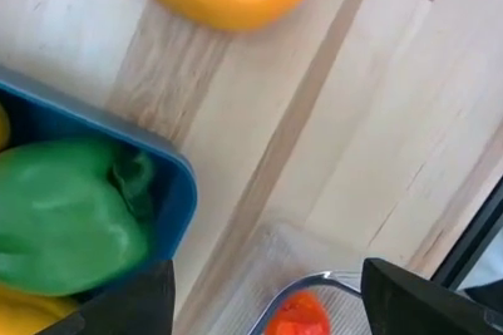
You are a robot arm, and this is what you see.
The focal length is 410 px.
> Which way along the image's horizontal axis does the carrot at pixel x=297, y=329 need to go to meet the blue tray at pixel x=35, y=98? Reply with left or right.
left
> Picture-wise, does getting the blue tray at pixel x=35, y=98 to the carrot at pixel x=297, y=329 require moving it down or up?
down
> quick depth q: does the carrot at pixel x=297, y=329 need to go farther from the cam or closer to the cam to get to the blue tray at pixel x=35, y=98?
closer
